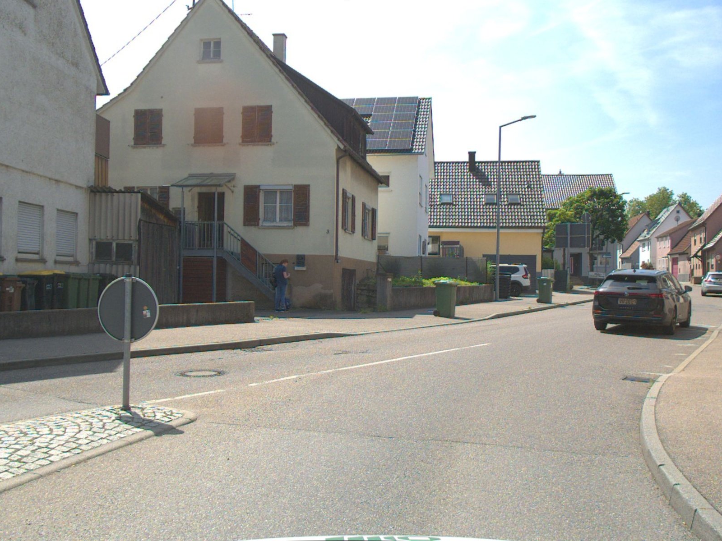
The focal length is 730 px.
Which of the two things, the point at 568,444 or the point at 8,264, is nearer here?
the point at 568,444

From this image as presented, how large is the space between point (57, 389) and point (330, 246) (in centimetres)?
1619

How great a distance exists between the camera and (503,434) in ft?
21.7

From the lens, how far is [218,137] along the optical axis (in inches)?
988

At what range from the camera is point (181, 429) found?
6.46 metres

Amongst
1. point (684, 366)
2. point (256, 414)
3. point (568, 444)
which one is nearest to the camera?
point (568, 444)

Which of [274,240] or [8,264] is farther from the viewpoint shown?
[274,240]

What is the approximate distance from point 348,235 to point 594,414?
756 inches

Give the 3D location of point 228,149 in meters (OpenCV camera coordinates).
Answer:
(-4.59, -3.97, 25.05)

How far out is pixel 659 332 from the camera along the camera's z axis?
17538mm

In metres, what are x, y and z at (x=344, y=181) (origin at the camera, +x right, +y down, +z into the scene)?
(-0.57, -3.01, 25.67)

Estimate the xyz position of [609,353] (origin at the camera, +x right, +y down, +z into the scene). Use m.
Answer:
(4.45, 1.41, 13.18)

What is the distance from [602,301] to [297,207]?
36.5ft

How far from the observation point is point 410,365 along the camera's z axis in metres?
10.9

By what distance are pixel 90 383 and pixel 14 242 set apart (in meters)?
8.76

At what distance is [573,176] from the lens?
232ft

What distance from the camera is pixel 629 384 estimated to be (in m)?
9.74

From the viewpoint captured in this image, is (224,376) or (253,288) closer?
(224,376)

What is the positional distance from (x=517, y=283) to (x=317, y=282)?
17.2m

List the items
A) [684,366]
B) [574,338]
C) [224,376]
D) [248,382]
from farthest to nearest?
[574,338] → [684,366] → [224,376] → [248,382]

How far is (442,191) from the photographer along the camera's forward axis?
50.1 meters

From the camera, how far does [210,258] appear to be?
24.0m

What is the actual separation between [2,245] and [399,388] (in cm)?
1126
